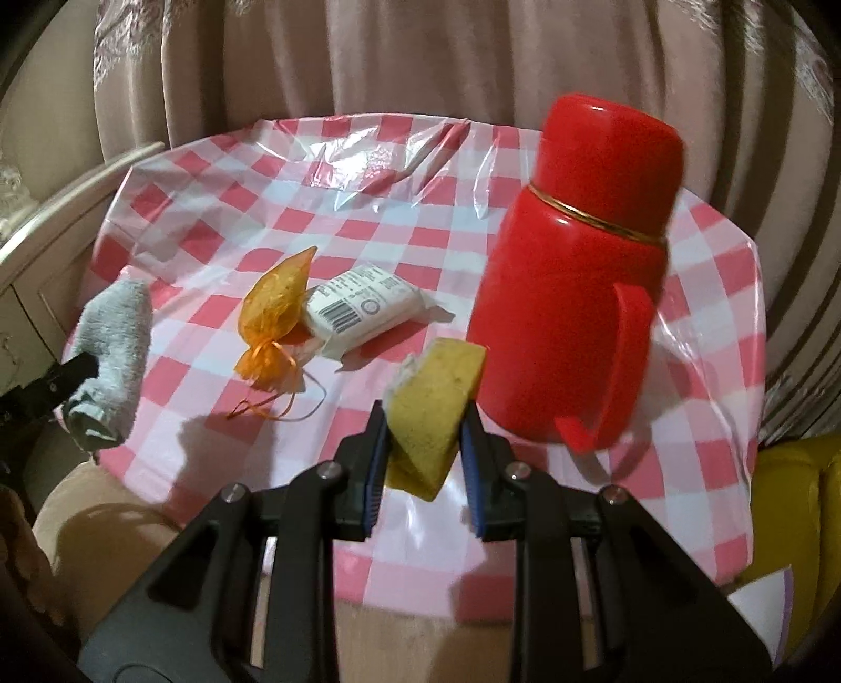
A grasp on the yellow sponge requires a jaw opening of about 27 mm.
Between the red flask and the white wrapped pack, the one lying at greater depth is the white wrapped pack.
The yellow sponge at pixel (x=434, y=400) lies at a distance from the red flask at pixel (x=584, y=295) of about 96 mm.
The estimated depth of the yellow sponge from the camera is 112 mm.
